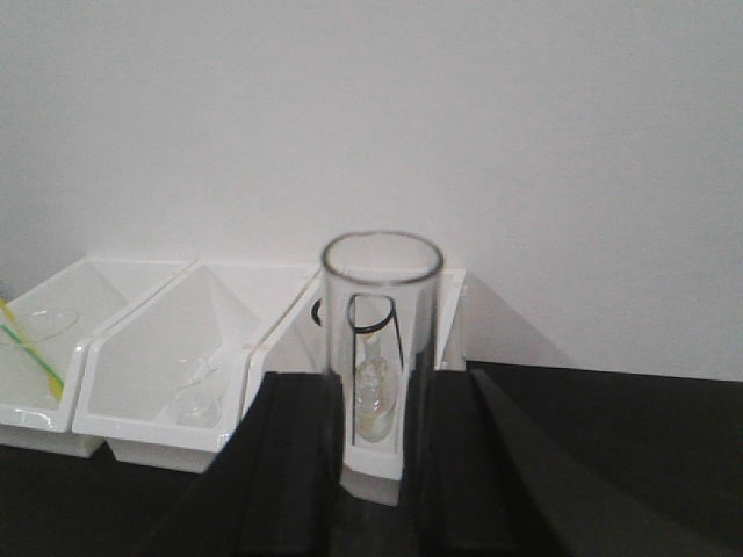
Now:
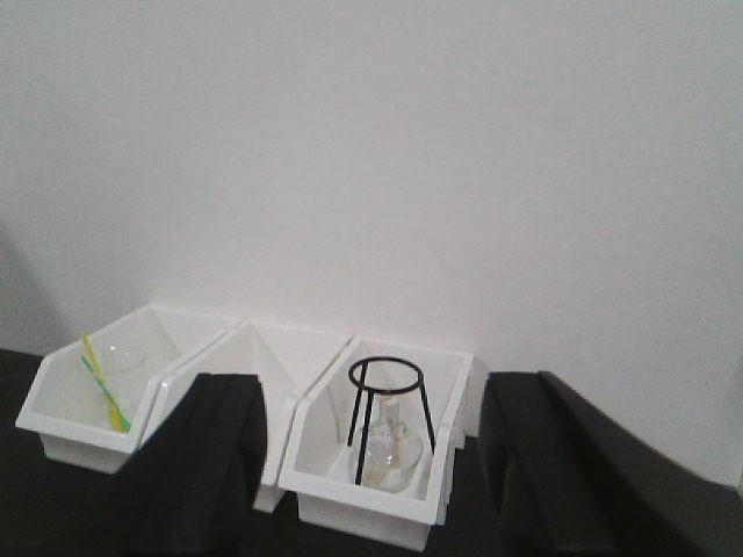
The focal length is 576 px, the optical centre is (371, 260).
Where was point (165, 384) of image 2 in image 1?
[95, 348]
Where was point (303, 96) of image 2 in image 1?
out of view
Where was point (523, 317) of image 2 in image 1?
[519, 218]
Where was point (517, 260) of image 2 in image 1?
[506, 148]
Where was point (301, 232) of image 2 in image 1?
[242, 148]
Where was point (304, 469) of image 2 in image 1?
hidden
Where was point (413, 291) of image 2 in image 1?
[386, 204]
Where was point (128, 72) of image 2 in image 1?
out of view
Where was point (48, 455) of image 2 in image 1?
out of view
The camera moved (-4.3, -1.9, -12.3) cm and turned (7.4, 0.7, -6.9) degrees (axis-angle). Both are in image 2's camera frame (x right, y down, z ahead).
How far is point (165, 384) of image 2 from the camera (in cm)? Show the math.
In image 1: (95, 348)
Lens distortion: small
Corrected for the turn = (95, 348) rotated by (-7.4, -0.7, 6.9) degrees = (66, 391)
Disparity in x = 66 − 165 = -99 px
Pixels from centre = 66 − 371 = -305 px
Depth = (focal length × move right − pixels from centre × move ahead) ÷ disparity = (576 × (-4.3) − (-305) × (-12.3)) ÷ (-99) = (-2476.8 − 3751.5) ÷ (-99) = -6228.3 ÷ (-99) = 62.9 cm
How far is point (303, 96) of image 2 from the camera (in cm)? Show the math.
In image 1: out of view, so can't triangulate
Depth ≈ 69.8 cm
